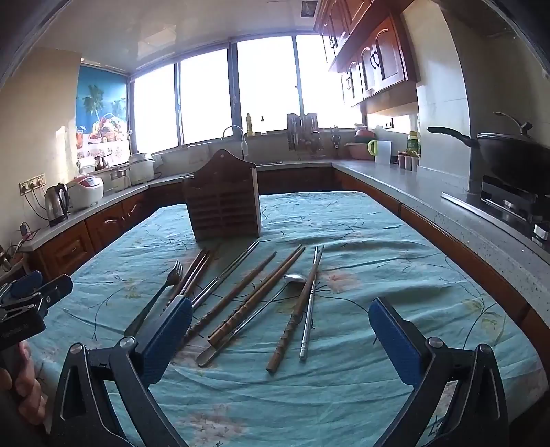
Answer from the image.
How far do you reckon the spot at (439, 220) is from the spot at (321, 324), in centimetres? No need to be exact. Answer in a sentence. The spot at (321, 324) lies at a distance from the spot at (439, 220) of about 32 centimeters.
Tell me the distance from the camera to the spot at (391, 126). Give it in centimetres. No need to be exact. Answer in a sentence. The scene depth at the spot at (391, 126) is 135 centimeters.
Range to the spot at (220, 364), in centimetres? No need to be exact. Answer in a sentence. In camera coordinates, the spot at (220, 364) has a depth of 18 centimeters.
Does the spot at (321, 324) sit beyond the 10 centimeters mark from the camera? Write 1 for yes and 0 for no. 1
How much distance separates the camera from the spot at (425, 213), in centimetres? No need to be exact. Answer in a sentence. Along the camera's viewing axis, the spot at (425, 213) is 39 centimeters out.
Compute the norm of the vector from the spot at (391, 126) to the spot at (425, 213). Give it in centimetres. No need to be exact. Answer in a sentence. In the real scene, the spot at (391, 126) and the spot at (425, 213) are separated by 138 centimeters, point to point.
